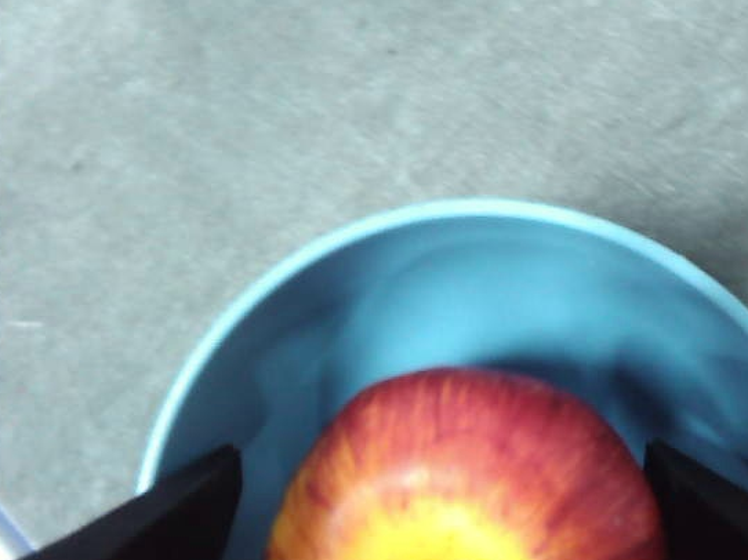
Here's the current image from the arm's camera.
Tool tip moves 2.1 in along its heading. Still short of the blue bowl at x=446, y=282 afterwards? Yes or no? no
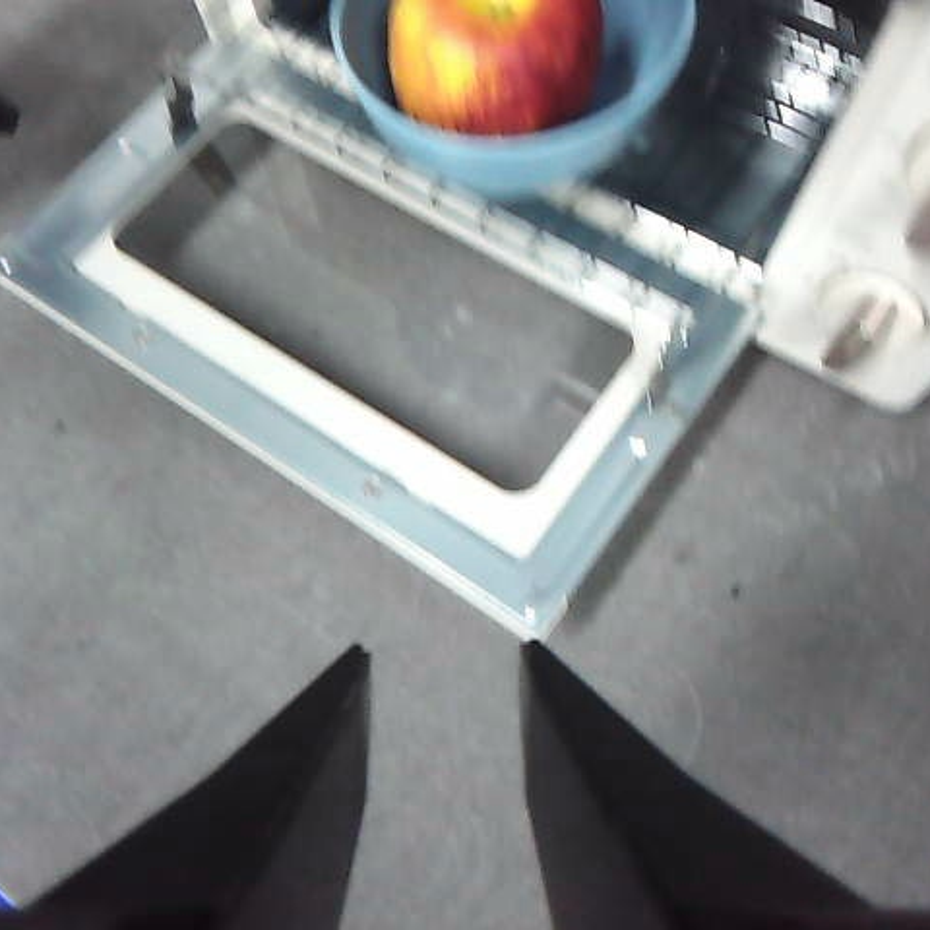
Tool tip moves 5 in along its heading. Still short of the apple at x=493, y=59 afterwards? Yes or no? yes
